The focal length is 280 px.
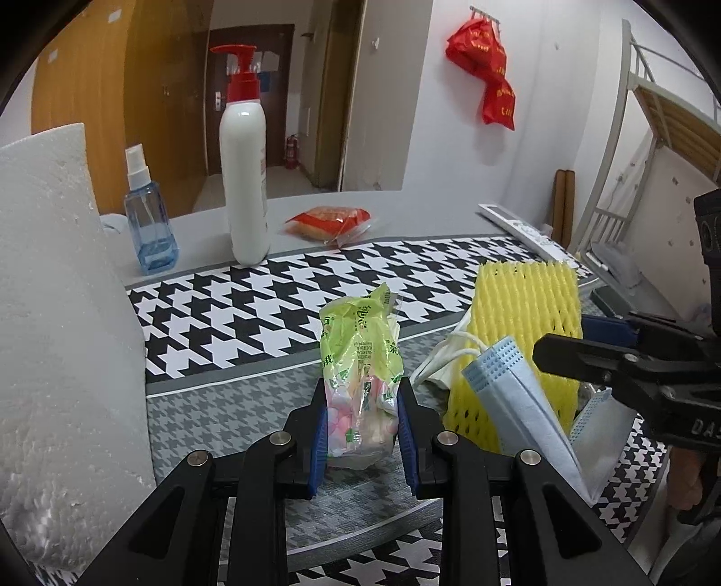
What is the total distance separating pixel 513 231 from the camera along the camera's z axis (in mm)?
357

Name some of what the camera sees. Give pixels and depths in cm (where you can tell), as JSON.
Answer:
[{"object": "white foam block", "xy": [54, 316]}, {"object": "blue spray bottle", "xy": [149, 217], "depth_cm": 18.9}, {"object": "houndstooth cloth", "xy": [253, 311], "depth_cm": 19.6}, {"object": "blue mask", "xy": [518, 397], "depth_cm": 9.4}, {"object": "yellow foam net", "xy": [523, 316]}, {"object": "pump bottle", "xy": [244, 180], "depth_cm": 18.3}]

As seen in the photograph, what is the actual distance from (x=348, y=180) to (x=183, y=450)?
1.989m

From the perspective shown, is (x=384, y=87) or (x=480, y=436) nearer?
(x=480, y=436)

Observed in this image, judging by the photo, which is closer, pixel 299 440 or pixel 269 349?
pixel 299 440

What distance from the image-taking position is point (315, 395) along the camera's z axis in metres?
0.103

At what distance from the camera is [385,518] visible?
0.346ft

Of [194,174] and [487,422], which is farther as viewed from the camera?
[194,174]

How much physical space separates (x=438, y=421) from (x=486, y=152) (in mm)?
1612

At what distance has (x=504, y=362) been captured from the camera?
3.97 inches

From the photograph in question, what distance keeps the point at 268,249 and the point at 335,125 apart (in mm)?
2539

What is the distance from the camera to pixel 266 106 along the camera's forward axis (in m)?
2.549

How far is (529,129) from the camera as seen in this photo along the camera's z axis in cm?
119.0

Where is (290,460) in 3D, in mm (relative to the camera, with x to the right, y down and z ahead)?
(-21, 44, 72)

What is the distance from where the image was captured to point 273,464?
0.066 meters

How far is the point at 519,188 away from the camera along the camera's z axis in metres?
1.497

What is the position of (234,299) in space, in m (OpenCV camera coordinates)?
(-0.101, -0.011, 0.203)

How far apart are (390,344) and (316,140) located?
280.4 cm
